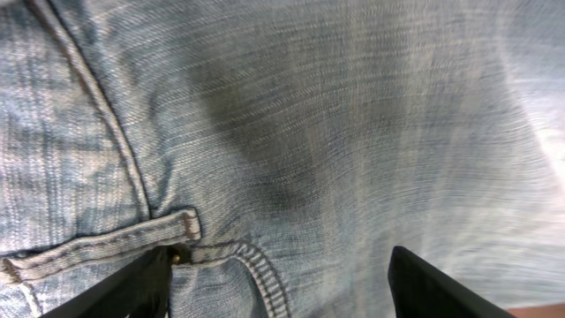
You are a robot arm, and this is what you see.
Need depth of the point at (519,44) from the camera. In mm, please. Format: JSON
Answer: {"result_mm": 128}
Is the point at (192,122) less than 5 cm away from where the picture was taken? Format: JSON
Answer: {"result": false}
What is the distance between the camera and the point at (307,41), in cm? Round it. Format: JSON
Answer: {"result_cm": 9}
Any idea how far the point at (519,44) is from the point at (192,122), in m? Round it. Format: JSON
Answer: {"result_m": 0.15}
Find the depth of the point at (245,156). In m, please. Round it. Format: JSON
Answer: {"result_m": 0.11}
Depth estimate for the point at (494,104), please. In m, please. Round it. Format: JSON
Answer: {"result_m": 0.14}
